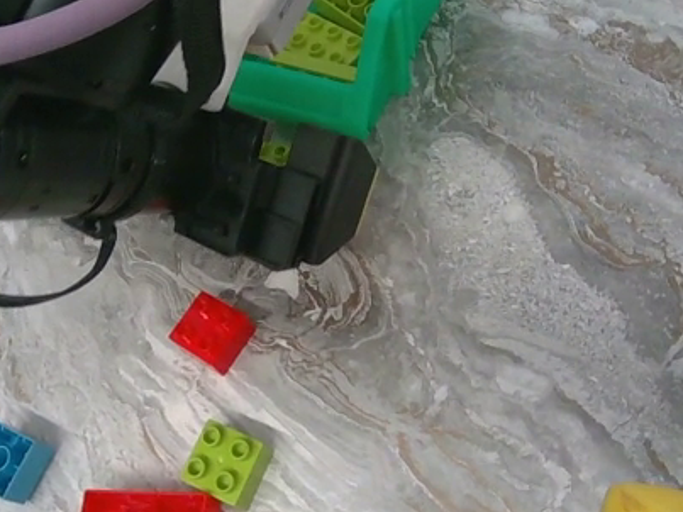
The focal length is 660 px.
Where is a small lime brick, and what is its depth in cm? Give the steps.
Pixel: (226, 467)
Edges: (194, 448), (260, 481)
Apparent size = sqrt((260 - 194)^2 + (481 - 448)^2) = 74 px
True size: about 3.5 cm
Distance = focal length * true size / apparent size = 660 * 3.5 / 74 = 31.2 cm
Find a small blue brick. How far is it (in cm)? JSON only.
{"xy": [9, 465], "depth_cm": 34.1}
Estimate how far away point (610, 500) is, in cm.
9.1
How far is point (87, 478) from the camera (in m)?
0.35
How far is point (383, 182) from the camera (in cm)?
38.0
